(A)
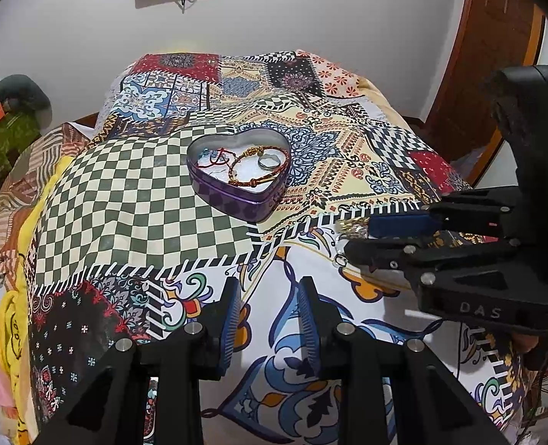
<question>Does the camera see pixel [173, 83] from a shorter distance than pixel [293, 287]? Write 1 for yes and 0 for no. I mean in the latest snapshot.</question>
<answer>0</answer>
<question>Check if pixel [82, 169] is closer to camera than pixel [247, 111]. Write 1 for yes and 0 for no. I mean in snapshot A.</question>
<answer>1</answer>
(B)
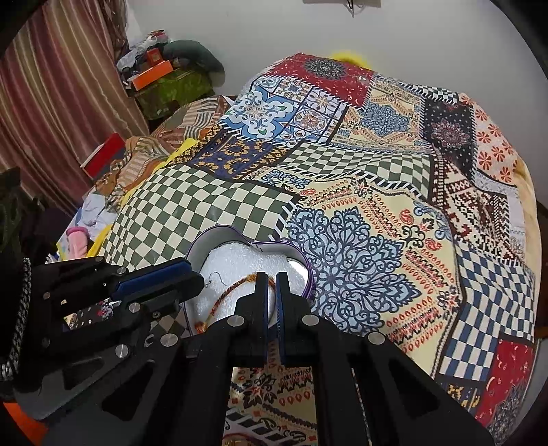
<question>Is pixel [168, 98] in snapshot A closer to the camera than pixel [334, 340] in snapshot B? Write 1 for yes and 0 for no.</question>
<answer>0</answer>
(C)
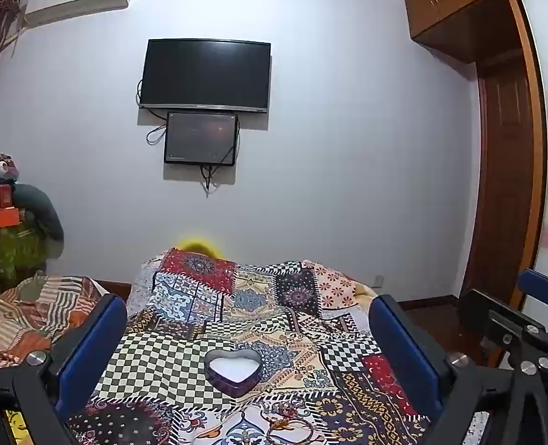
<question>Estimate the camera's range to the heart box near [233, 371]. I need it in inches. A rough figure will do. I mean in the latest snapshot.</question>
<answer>17 inches</answer>
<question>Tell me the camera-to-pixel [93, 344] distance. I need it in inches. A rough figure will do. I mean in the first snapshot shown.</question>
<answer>4 inches</answer>
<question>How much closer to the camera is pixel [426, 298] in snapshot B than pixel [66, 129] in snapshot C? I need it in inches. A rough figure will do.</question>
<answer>50 inches</answer>
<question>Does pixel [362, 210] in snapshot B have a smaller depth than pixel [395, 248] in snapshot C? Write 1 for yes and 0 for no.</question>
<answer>1</answer>
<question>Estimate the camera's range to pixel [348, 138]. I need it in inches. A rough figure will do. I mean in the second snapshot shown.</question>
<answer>13 inches</answer>
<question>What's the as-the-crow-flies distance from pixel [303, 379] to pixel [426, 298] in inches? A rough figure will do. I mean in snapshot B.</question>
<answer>4 inches</answer>
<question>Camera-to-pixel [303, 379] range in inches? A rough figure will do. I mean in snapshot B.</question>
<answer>4 inches</answer>
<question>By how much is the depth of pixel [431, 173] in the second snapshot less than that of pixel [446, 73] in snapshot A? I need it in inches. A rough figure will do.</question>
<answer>43 inches</answer>
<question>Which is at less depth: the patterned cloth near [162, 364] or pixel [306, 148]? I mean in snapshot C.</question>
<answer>the patterned cloth near [162, 364]</answer>
